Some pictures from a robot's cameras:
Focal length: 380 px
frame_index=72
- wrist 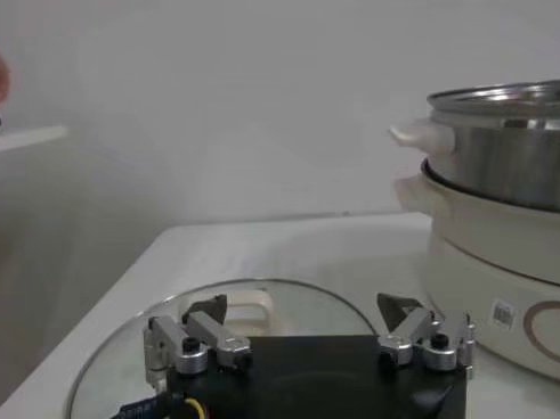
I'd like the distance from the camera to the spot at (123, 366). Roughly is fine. 36 centimetres
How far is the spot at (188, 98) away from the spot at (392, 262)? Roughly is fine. 43 centimetres
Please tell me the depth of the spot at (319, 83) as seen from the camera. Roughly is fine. 63 centimetres
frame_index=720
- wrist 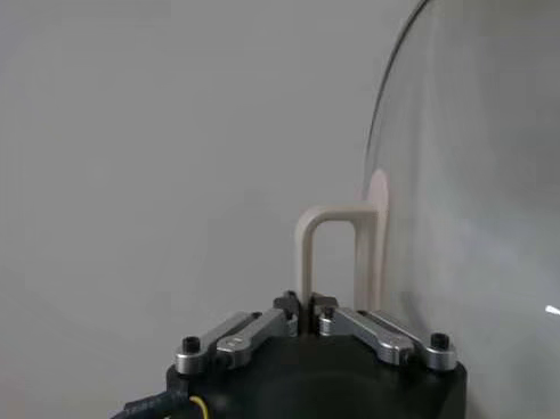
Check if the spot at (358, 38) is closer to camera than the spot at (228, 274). yes
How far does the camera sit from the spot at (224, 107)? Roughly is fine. 54 centimetres
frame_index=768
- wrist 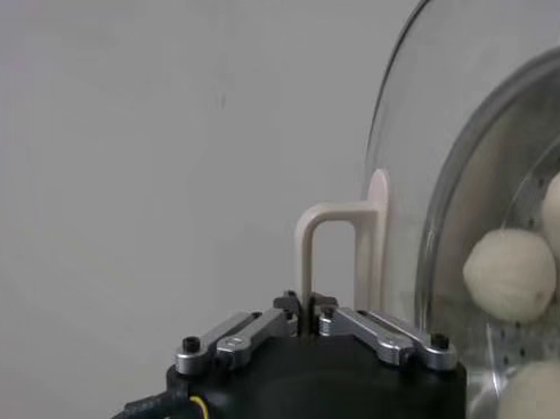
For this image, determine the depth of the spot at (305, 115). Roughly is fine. 52 centimetres
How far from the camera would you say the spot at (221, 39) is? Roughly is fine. 51 centimetres
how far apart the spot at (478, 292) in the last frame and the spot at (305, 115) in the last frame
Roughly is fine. 32 centimetres
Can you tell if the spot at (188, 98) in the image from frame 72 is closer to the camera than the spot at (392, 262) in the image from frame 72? no
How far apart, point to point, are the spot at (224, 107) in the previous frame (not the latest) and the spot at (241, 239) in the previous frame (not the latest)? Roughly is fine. 20 centimetres
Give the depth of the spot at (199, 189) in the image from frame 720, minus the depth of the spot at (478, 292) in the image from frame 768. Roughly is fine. 26 centimetres
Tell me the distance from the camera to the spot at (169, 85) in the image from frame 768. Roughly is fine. 52 centimetres
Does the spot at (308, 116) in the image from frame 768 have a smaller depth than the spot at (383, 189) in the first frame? yes
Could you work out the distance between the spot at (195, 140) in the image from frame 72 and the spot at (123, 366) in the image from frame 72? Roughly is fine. 41 centimetres
